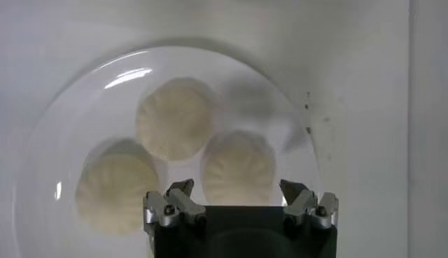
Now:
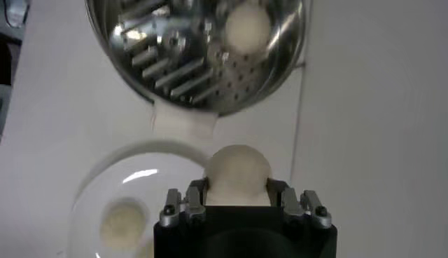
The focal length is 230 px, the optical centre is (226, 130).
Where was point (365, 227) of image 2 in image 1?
out of view
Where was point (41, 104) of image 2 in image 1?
out of view
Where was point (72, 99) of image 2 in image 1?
out of view
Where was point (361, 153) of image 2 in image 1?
out of view
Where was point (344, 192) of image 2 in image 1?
out of view
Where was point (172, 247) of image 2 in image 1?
on the gripper
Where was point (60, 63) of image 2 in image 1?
out of view
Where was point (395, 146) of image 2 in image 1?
out of view
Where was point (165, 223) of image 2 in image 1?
on the gripper
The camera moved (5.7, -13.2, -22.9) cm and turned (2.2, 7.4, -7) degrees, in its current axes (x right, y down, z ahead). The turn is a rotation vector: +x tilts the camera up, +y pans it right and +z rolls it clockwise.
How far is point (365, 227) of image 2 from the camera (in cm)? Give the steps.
Same point in image 1: out of view, so can't triangulate
Depth by eye ≈ 60.3 cm
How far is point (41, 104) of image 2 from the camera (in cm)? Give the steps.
Same point in image 1: out of view, so can't triangulate
Depth by eye ≈ 43.1 cm
